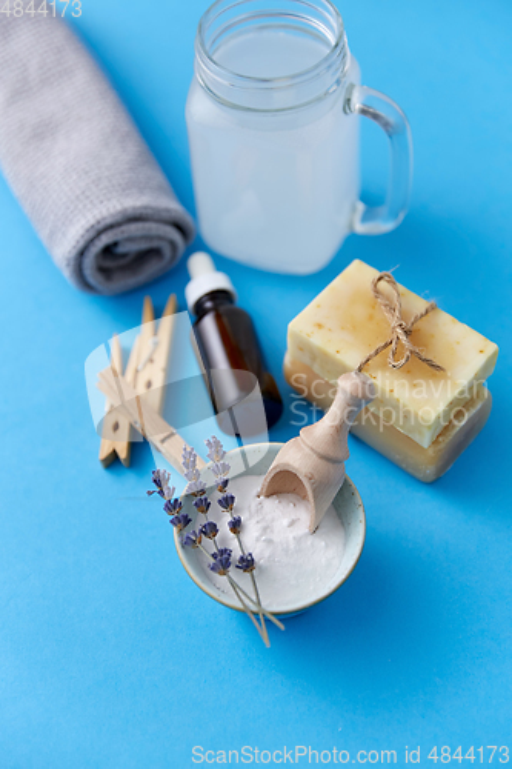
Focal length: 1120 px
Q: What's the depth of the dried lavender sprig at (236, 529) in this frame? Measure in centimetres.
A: 47.0 cm
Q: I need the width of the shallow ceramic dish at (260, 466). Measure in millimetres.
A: 84 mm
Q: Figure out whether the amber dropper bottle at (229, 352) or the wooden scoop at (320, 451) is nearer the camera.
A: the wooden scoop
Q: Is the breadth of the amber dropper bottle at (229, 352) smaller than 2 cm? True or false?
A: false
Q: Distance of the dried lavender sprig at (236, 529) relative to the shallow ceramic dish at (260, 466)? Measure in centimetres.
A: 5.1 cm
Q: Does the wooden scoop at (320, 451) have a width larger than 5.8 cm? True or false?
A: false
